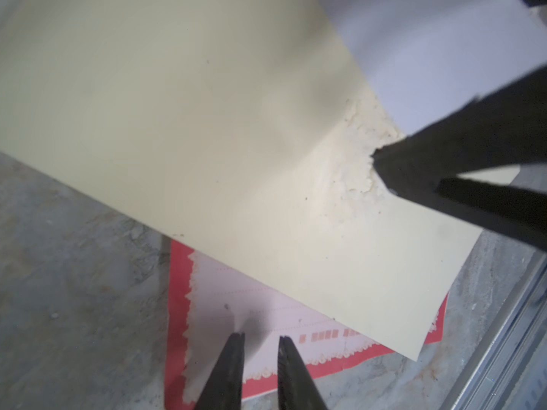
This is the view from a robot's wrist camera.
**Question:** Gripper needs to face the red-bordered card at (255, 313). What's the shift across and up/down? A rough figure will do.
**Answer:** Left by 1 millimeter, then up by 3 millimeters.

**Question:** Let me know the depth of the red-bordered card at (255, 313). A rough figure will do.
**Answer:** About 104 millimeters.

